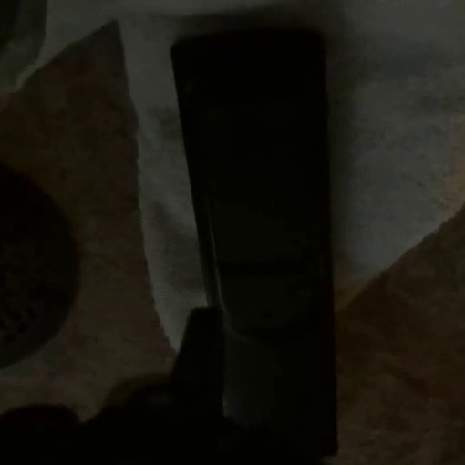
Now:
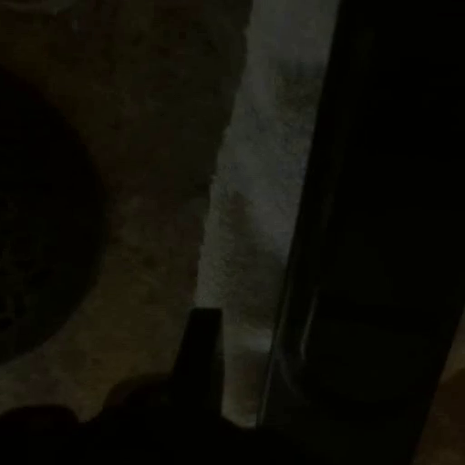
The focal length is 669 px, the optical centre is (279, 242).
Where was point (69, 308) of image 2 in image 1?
[65, 307]
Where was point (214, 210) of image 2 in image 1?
[145, 217]
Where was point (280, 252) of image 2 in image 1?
[196, 237]
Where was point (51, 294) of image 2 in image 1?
[50, 300]
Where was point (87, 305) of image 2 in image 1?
[79, 302]
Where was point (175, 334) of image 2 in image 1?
[146, 309]
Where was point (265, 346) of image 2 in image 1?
[207, 304]
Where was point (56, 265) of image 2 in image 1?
[47, 280]
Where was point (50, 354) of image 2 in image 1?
[63, 341]
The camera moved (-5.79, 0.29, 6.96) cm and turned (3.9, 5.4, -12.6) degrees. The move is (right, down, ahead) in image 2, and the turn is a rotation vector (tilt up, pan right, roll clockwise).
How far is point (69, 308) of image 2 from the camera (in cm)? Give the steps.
In image 1: (65, 307)
Lens distortion: small
With the camera's turn undone = (65, 307) rotated by (-3.9, -5.4, 12.6) degrees = (-23, 299)
Parallax in x = -23 - 69 = -92 px
Pixels from centre = -23 - 279 = -302 px
Depth = (focal length × move right - pixels from centre × move ahead) / parallax = (669 × (-5.79) - (-302) × 6.96) / (-92) = (-3873.51 - (-2101.92)) / (-92) = -1771.59 / (-92) = 19.3 cm
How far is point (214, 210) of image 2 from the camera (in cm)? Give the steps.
In image 1: (145, 217)
Lens distortion: small
With the camera's turn undone = (145, 217) rotated by (-3.9, -5.4, 12.6) degrees = (83, 226)
Parallax in x = 83 - 214 = -131 px
Pixels from centre = 83 - 279 = -196 px
Depth = (focal length × move right - pixels from centre × move ahead) / parallax = (669 × (-5.79) - (-196) × 6.96) / (-131) = (-3873.51 - (-1364.16)) / (-131) = -2509.35 / (-131) = 19.2 cm
